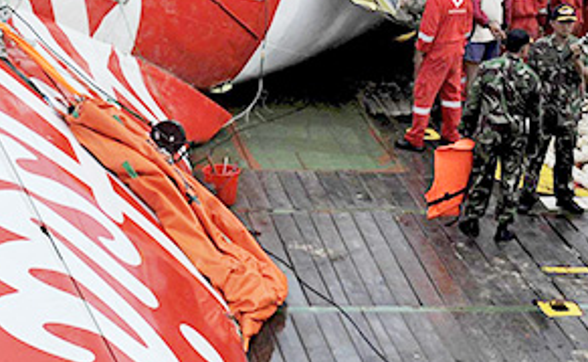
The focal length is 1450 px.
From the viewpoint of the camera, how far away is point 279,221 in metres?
10.8

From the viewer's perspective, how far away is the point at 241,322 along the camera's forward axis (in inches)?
350

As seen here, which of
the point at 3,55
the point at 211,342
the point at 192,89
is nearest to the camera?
the point at 211,342

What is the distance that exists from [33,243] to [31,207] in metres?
0.36

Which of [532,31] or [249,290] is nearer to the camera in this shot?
[249,290]

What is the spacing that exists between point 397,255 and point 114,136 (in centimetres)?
228

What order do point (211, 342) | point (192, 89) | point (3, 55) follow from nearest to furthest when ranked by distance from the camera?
point (211, 342), point (3, 55), point (192, 89)

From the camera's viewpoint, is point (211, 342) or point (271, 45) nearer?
point (211, 342)

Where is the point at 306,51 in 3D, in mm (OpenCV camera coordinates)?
(107, -1172, 13249)

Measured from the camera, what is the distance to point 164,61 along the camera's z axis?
12199mm

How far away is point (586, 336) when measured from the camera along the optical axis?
365 inches

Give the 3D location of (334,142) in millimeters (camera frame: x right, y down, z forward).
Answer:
(339, -326, 12444)

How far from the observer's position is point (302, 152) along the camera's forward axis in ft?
40.0

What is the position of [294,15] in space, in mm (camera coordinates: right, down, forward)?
(-2, -1453, 12810)

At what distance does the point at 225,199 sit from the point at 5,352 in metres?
4.08

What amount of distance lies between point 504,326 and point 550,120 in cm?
216

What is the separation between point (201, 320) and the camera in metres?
8.12

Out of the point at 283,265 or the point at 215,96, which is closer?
the point at 283,265

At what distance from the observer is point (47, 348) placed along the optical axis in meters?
6.93

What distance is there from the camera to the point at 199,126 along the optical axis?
1178cm

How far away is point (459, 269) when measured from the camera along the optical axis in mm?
10119

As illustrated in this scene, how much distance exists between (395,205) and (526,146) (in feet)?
3.53

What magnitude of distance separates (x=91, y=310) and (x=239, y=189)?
4217 millimetres
